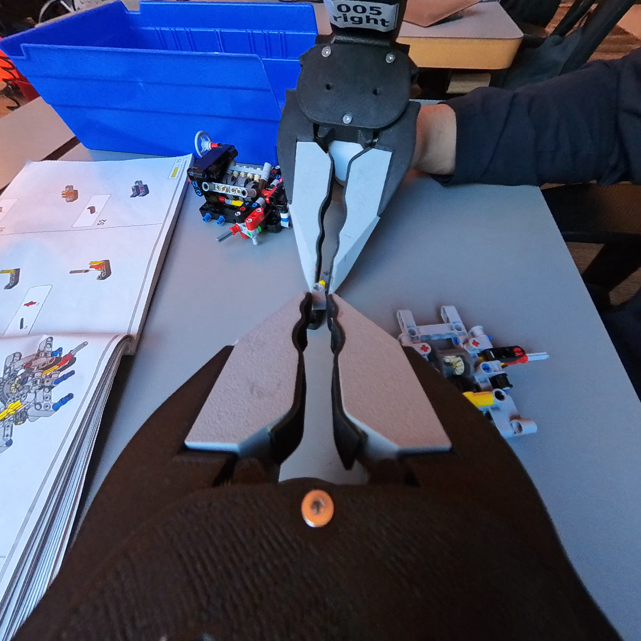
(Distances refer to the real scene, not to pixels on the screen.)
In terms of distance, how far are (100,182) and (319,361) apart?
0.331 m

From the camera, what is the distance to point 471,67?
0.388m

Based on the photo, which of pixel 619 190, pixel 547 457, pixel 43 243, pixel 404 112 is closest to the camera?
pixel 547 457

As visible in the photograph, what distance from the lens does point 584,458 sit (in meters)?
0.152

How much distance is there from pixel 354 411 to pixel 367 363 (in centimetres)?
2.0

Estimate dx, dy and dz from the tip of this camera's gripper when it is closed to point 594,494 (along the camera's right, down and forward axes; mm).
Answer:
(146, 107, -9)

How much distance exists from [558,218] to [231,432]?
0.386 metres

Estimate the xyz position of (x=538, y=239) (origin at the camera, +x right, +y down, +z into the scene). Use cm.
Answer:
(20.1, -7.4, 24.8)

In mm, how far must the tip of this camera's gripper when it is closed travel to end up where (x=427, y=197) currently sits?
211

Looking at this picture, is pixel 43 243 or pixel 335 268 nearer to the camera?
pixel 335 268

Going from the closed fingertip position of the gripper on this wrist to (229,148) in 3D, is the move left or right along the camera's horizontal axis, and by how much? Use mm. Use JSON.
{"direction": "left", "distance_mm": 86}

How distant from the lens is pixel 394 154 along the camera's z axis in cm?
17.6

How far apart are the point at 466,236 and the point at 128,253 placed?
0.310 m

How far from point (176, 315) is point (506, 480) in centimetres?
21.9

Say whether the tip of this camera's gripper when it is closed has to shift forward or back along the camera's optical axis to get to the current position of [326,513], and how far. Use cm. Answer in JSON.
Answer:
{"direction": "back", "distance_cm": 10.1}

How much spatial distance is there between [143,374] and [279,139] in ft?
0.606

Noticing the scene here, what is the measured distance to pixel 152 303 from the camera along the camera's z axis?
21.7cm

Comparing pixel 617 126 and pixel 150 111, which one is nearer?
pixel 617 126

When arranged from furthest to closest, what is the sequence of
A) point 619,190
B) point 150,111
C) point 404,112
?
point 619,190 → point 150,111 → point 404,112

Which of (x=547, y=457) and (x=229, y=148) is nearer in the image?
(x=547, y=457)

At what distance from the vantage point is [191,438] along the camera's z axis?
65mm

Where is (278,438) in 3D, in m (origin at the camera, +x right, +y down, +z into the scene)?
(-0.011, 0.030, 0.069)

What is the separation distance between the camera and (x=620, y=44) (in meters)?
2.764

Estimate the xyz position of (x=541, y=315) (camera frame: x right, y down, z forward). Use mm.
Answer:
(167, -3, 204)

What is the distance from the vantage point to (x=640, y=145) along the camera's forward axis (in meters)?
0.247

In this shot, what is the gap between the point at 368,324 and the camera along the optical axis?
107 mm

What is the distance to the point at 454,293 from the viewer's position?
8.53 inches
